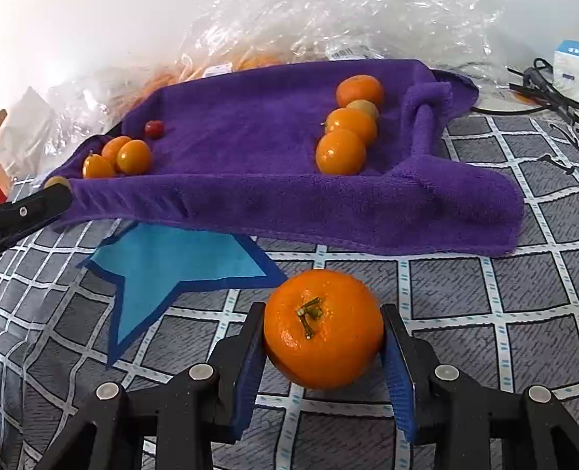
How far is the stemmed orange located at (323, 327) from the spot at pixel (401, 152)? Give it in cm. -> I'd say 15.4 cm.
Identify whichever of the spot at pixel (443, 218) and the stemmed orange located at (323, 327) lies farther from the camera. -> The farther one is the spot at pixel (443, 218).
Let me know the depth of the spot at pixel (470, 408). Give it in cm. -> Roughly 5.7 cm.
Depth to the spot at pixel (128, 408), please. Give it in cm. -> Approximately 6.7 cm.
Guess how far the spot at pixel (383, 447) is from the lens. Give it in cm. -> 9.3 cm, roughly.
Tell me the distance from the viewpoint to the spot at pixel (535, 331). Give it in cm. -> 10.2 cm.
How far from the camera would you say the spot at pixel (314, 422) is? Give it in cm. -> Looks like 10.6 cm.
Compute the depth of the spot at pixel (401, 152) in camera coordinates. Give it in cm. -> 20.3 cm.
